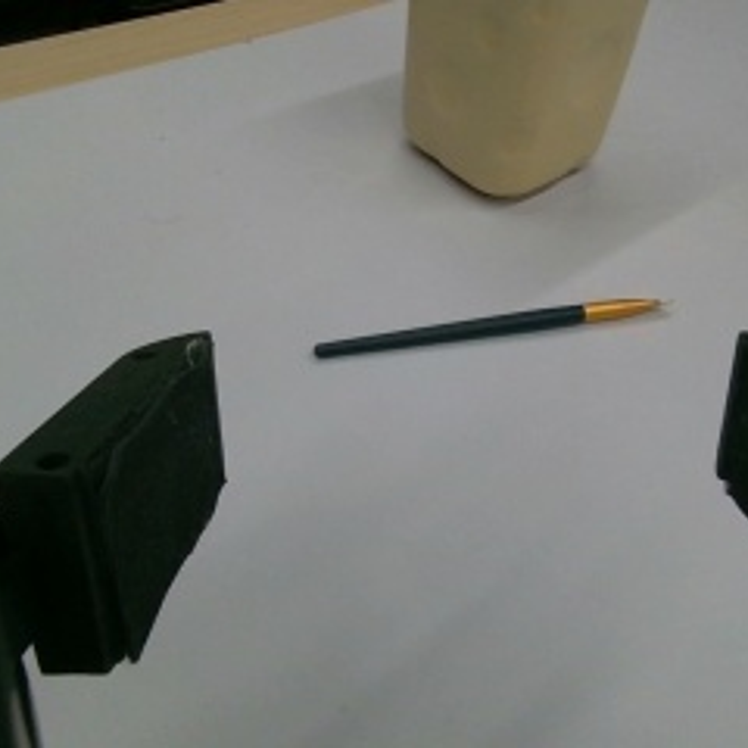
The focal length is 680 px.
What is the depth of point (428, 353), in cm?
25.8
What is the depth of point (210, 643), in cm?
18.2
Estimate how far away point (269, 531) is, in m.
0.205
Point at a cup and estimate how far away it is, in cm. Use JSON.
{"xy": [518, 82], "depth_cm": 27.3}
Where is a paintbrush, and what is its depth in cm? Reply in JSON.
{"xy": [487, 328], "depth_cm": 26.5}
